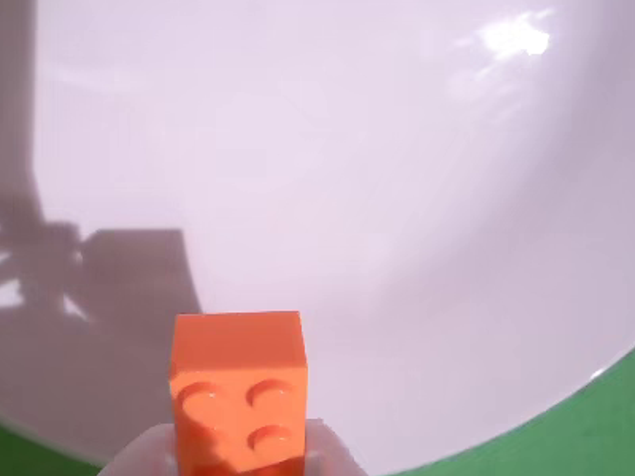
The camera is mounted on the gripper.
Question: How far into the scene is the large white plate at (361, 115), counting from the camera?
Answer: About 5.0 inches.

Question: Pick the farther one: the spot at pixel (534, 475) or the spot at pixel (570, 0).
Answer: The spot at pixel (534, 475).

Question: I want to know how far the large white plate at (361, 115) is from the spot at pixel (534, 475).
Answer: About 4.1 inches.

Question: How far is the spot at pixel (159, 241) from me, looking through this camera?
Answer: About 4.8 inches.

